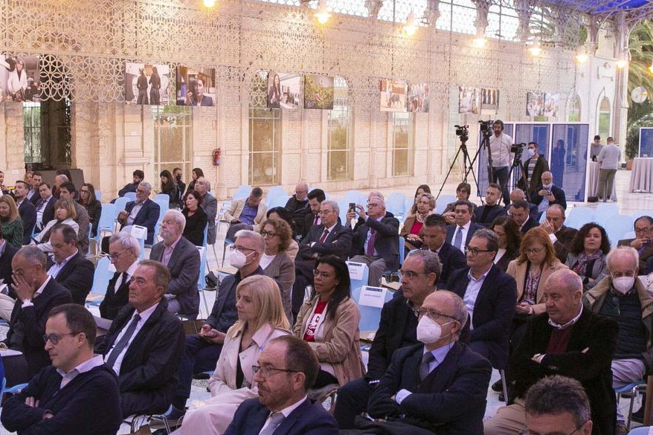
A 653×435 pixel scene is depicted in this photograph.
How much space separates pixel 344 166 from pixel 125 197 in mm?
11745

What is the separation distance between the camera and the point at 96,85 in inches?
707

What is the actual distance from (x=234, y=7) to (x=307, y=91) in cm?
300

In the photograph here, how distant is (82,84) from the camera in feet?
58.1

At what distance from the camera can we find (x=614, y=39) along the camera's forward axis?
1449 inches

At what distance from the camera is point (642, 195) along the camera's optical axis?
26.7 metres

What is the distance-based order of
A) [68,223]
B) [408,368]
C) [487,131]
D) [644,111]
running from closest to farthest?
[408,368] → [68,223] → [487,131] → [644,111]

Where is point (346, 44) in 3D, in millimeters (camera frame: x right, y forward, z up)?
(423, 24019, 4183)

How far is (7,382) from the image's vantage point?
17.6ft

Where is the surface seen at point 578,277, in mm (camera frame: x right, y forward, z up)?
(1247, 4981, -311)

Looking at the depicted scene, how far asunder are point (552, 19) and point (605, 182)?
1002 cm

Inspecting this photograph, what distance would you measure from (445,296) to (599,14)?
33864 millimetres

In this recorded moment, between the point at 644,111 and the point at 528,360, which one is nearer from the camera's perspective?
the point at 528,360

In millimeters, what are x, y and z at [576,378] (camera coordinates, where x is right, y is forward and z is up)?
(1225, 4871, -802)

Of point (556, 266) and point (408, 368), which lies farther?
point (556, 266)

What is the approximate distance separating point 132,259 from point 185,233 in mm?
5517

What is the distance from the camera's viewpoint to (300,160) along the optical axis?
76.3 ft

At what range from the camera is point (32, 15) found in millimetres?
16555

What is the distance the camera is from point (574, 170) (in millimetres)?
23952

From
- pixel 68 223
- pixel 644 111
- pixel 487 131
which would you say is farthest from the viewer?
pixel 644 111

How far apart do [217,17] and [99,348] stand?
52.5 feet

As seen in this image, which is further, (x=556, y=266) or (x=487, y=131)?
(x=487, y=131)

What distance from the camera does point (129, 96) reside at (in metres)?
18.5
